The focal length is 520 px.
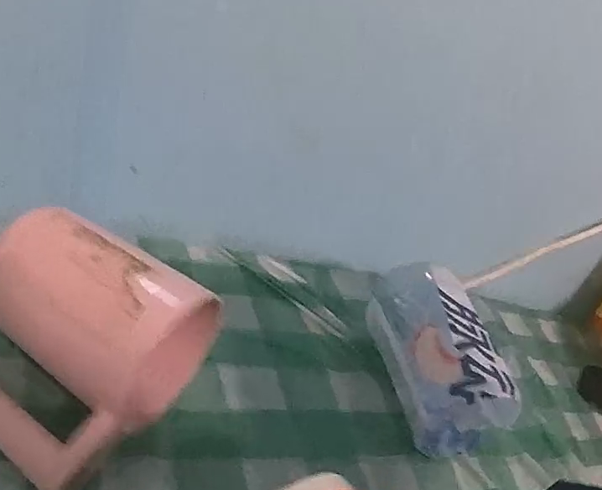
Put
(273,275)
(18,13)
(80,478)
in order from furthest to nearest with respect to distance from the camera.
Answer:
(273,275) > (18,13) > (80,478)

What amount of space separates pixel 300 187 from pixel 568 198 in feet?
0.848

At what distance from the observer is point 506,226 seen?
0.437 m

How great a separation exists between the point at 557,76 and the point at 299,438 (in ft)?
1.062

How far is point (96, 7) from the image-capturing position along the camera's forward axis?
245 mm

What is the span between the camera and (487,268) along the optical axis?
0.467m

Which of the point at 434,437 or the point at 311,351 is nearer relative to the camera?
the point at 434,437

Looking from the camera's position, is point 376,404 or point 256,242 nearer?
point 376,404

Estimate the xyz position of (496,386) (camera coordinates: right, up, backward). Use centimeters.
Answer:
(10.8, -7.0, -25.8)

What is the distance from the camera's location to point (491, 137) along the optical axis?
1.219 feet

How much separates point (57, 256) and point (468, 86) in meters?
0.286

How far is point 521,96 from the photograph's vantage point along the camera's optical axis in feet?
1.162

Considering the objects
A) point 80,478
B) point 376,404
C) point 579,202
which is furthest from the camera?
point 579,202

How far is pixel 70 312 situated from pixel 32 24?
0.554ft

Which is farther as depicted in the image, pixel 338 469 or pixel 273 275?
pixel 273 275

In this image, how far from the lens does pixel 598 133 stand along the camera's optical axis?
15.49 inches

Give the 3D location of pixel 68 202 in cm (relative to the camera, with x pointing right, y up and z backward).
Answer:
(-14.8, 3.3, -31.2)

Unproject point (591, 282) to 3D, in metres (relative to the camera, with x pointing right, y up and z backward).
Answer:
(0.335, -0.020, -0.527)

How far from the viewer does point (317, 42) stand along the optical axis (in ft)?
0.972

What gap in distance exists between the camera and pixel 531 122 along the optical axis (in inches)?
14.61

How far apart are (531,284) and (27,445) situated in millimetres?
480

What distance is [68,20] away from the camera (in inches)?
9.62

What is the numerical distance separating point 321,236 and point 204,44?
0.561 feet
